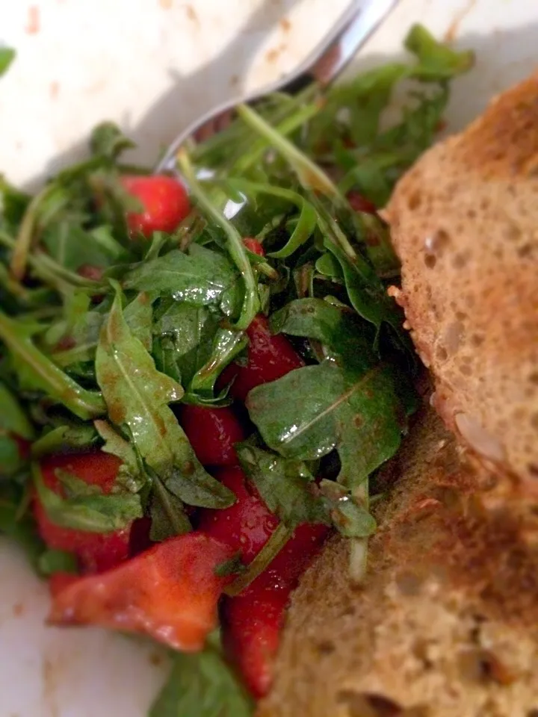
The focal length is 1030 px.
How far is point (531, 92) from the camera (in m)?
0.178
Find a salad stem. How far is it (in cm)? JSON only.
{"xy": [291, 154], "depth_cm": 22.7}
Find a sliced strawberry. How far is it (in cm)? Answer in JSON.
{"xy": [153, 594], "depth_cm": 17.8}
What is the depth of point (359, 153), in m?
0.250
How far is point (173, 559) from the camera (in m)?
0.184
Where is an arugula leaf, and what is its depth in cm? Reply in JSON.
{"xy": [151, 414], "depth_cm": 19.3}
